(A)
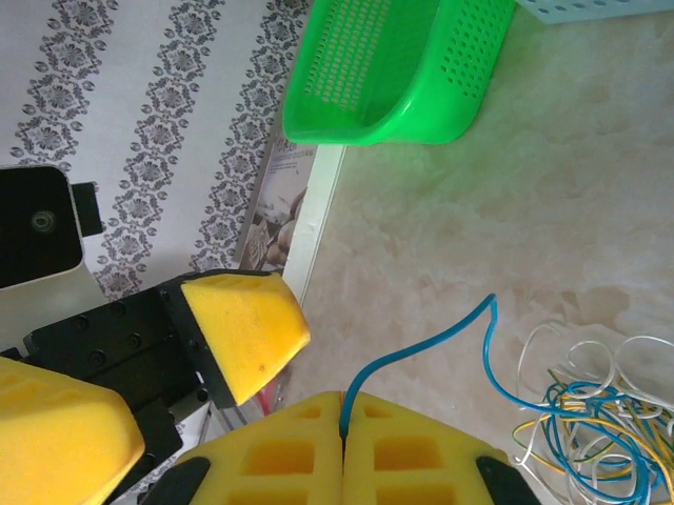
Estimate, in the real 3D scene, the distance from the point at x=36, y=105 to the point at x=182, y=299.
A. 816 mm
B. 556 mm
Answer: B. 556 mm
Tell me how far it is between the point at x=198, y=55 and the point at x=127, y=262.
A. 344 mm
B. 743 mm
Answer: A. 344 mm
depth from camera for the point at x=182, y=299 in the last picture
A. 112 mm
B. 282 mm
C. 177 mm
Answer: C. 177 mm
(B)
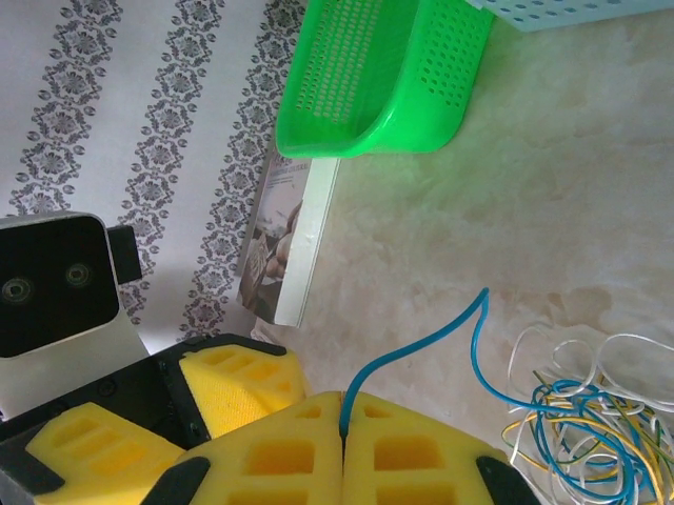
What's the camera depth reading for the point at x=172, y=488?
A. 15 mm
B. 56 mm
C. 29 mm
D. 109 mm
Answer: B. 56 mm
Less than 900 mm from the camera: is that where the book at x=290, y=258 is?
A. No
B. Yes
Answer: B. Yes
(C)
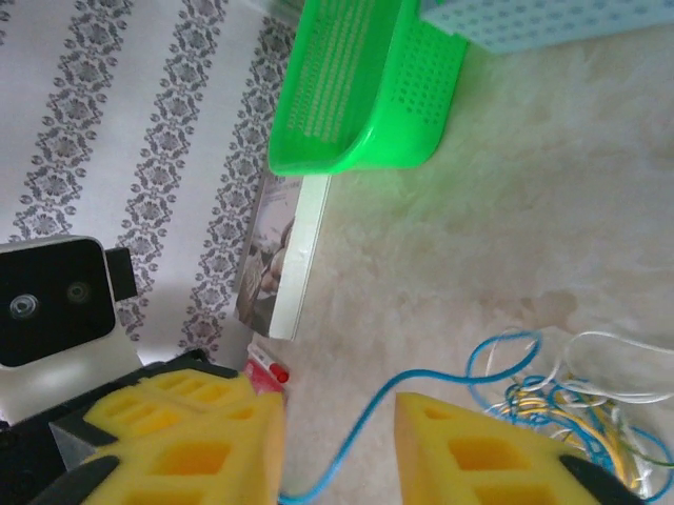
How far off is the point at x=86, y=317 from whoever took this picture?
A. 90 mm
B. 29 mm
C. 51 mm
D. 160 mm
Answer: D. 160 mm
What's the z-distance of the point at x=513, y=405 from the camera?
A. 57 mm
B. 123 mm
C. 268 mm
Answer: C. 268 mm
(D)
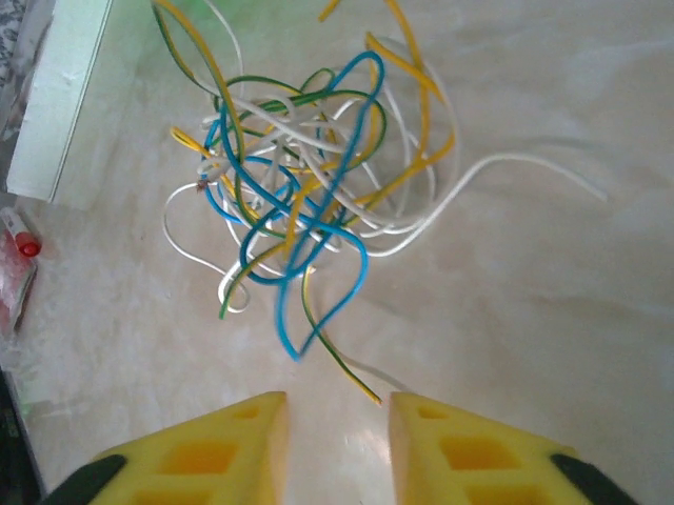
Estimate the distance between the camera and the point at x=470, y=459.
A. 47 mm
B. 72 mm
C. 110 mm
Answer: B. 72 mm
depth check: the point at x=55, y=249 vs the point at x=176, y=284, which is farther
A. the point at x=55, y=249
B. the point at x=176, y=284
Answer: A. the point at x=55, y=249
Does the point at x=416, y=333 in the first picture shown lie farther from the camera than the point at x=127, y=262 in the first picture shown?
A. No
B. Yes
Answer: A. No
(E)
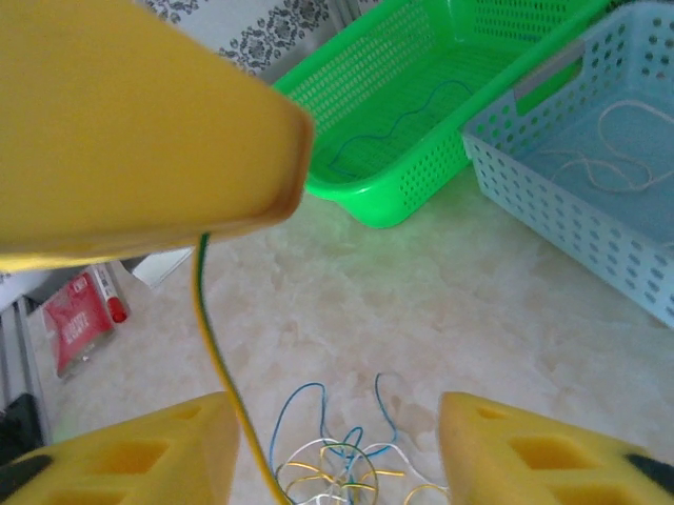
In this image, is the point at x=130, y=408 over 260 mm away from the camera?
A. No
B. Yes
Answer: B. Yes
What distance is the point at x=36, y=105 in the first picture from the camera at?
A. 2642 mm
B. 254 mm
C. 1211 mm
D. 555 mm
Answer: D. 555 mm
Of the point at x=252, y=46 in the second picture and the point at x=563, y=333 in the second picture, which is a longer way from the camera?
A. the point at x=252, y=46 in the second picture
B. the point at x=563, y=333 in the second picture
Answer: A. the point at x=252, y=46 in the second picture
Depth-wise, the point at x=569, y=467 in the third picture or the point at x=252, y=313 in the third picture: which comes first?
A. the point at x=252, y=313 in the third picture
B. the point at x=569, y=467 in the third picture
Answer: B. the point at x=569, y=467 in the third picture
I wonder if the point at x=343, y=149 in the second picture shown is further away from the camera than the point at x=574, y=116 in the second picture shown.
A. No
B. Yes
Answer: B. Yes
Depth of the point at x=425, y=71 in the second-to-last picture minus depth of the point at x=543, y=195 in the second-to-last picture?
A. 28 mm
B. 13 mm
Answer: A. 28 mm
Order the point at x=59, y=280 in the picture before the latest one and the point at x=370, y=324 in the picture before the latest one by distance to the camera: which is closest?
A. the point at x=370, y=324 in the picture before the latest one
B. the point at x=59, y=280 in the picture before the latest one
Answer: A. the point at x=370, y=324 in the picture before the latest one
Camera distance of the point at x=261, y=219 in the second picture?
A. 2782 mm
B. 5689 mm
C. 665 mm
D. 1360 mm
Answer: C. 665 mm
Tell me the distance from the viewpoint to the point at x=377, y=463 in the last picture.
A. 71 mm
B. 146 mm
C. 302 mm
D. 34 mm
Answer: C. 302 mm
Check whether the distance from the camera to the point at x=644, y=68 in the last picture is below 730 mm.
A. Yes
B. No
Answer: A. Yes
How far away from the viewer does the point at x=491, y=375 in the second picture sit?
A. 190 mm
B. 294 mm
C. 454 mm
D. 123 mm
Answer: B. 294 mm
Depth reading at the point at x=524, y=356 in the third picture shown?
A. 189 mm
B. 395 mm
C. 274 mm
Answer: C. 274 mm
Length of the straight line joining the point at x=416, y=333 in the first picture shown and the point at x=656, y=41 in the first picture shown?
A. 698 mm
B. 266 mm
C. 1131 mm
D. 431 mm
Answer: B. 266 mm
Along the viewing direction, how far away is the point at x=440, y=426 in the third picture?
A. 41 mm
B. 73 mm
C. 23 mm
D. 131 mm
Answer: B. 73 mm
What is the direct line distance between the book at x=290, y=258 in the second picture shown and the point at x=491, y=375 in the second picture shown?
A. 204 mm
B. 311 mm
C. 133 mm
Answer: B. 311 mm
